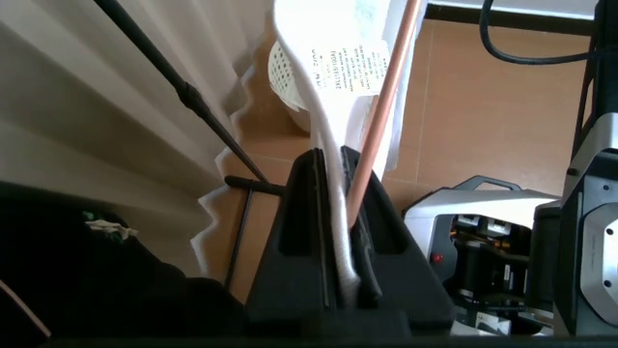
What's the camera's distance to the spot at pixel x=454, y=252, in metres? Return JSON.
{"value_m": 0.983}

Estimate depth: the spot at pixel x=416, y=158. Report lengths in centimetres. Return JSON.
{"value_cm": 129.6}

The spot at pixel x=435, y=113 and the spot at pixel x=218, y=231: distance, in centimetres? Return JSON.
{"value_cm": 104.0}

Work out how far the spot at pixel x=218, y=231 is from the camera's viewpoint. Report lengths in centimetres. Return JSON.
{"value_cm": 129.7}

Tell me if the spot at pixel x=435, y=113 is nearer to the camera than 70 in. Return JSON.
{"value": true}

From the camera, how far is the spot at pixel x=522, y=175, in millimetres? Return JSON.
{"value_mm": 1213}

